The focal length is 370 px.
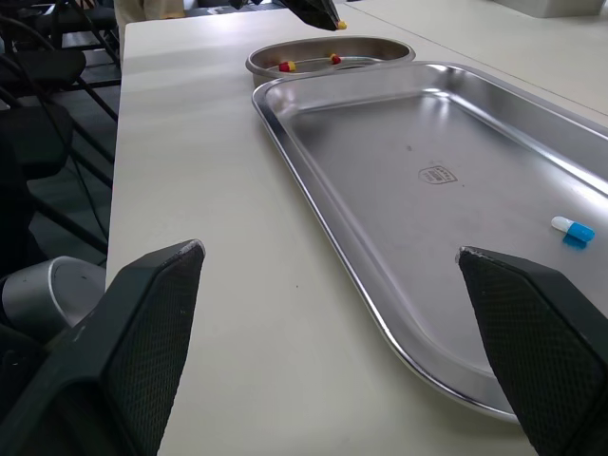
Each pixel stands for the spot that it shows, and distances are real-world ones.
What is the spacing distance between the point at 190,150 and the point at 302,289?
0.16 metres

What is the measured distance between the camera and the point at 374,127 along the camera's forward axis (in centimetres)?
29.7

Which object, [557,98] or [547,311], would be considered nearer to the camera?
[547,311]

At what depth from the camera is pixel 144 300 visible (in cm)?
6.6

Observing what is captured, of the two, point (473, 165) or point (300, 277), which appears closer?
point (300, 277)

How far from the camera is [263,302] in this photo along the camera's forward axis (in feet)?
0.55

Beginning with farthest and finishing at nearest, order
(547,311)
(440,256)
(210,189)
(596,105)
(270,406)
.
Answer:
(596,105)
(210,189)
(440,256)
(270,406)
(547,311)

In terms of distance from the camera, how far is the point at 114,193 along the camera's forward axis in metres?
0.24

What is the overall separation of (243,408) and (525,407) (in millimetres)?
93

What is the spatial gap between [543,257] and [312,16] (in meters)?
0.31

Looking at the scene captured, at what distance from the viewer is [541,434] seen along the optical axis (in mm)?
69

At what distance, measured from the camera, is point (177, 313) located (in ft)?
0.26

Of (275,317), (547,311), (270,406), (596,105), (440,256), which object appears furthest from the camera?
(596,105)

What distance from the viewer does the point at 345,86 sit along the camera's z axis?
32.9 cm

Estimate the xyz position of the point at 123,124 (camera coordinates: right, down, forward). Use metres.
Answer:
(-0.157, -0.092, 0.322)

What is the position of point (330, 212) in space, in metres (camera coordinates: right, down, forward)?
(0.013, -0.009, 0.184)

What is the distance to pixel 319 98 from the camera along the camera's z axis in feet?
1.07

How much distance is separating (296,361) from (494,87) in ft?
0.93

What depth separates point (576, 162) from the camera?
0.24 metres

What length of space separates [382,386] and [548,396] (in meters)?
0.08

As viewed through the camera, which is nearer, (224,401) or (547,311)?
(547,311)

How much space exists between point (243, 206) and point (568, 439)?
7.42 inches

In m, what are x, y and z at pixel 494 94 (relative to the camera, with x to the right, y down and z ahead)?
(0.158, -0.113, 0.303)
